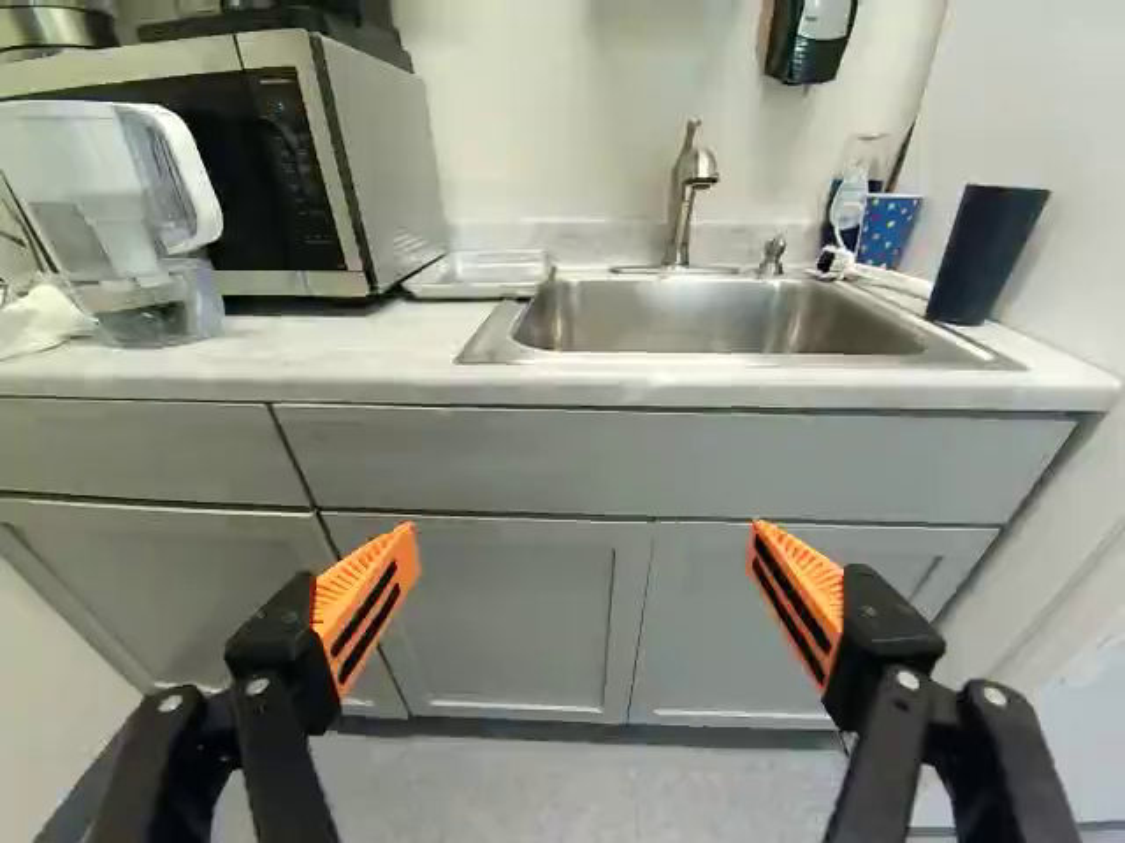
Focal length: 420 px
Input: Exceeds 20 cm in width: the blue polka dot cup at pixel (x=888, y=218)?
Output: No
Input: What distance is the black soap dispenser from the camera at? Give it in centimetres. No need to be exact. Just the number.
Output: 68
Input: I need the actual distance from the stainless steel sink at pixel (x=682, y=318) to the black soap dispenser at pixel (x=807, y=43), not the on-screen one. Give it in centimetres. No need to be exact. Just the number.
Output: 48
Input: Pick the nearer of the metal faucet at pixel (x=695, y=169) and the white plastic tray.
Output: metal faucet
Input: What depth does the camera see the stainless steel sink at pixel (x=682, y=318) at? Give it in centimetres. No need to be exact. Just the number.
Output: 86
